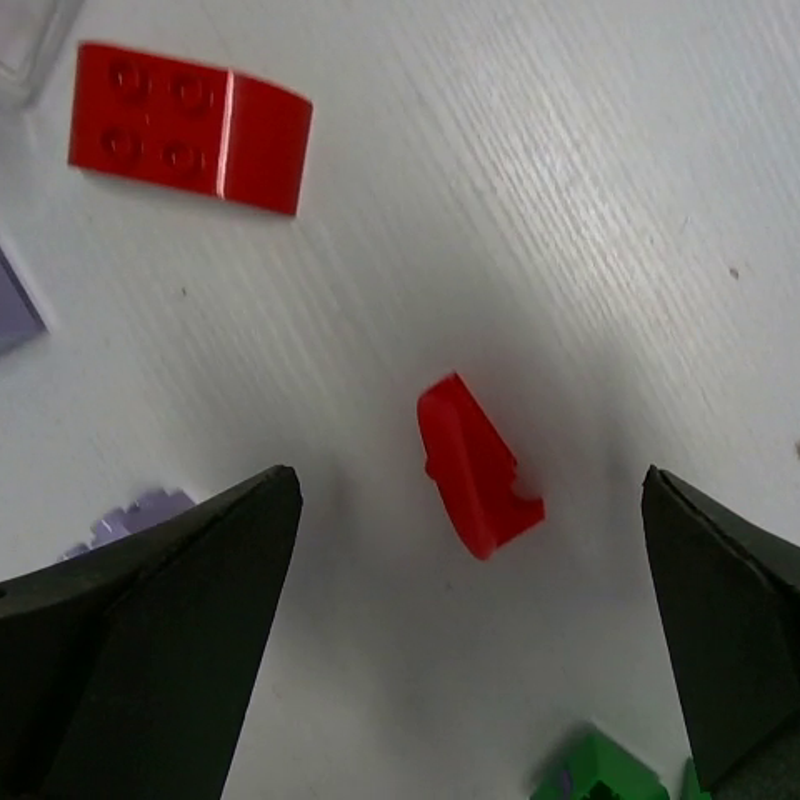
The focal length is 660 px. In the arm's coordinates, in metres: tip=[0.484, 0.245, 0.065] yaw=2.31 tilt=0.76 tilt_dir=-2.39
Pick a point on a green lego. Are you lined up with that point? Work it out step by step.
Green lego: pixel (599, 770)
Going straight down, the gripper lands at: (473, 464)
Offset right in the picture ≈ 0.038 m
Offset up in the picture ≈ -0.094 m
Picture right, in the arm's axes = (cos(yaw), sin(yaw)) = (cos(2.31), sin(2.31)) = (-0.674, 0.739)
Picture up, in the arm's axes = (-sin(yaw), cos(yaw)) = (-0.739, -0.674)
Move = offset right * picture right + offset up * picture up = 0.038 * (-0.674, 0.739) + (-0.094) * (-0.739, -0.674) = (0.044, 0.091) m
New position = tip + move = (0.484, 0.245) + (0.044, 0.091) = (0.528, 0.336) m
Distance to move = sqrt(0.044^2 + 0.091^2) = 0.101 m
Lined up (within 0.02 m)? 0.101 >= 0.02, so no
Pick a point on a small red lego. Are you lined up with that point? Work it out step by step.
Small red lego: pixel (160, 120)
Going straight down, the gripper lands at: (473, 464)
Offset right in the picture ≈ -0.080 m
Offset up in the picture ≈ 0.087 m
Picture right, in the arm's axes = (cos(yaw), sin(yaw)) = (cos(2.31), sin(2.31)) = (-0.674, 0.739)
Picture up, in the arm's axes = (-sin(yaw), cos(yaw)) = (-0.739, -0.674)
Move = offset right * picture right + offset up * picture up = -0.080 * (-0.674, 0.739) + 0.087 * (-0.739, -0.674) = (-0.010, -0.118) m
New position = tip + move = (0.484, 0.245) + (-0.010, -0.118) = (0.474, 0.127) m
Distance to move = sqrt((-0.010)^2 + (-0.118)^2) = 0.118 m
Lined up (within 0.02 m)? 0.118 >= 0.02, so no
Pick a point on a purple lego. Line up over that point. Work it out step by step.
Purple lego: pixel (2, 317)
Going straight down, the gripper lands at: (473, 464)
Offset right in the picture ≈ -0.131 m
Offset up in the picture ≈ 0.037 m
Picture right, in the arm's axes = (cos(yaw), sin(yaw)) = (cos(2.31), sin(2.31)) = (-0.674, 0.739)
Picture up, in the arm's axes = (-sin(yaw), cos(yaw)) = (-0.739, -0.674)
Move = offset right * picture right + offset up * picture up = -0.131 * (-0.674, 0.739) + 0.037 * (-0.739, -0.674) = (0.061, -0.122) m
New position = tip + move = (0.484, 0.245) + (0.061, -0.122) = (0.545, 0.123) m
Distance to move = sqrt(0.061^2 + (-0.122)^2) = 0.136 m
Lined up before the move (within 0.02 m)? 0.136 >= 0.02, so no
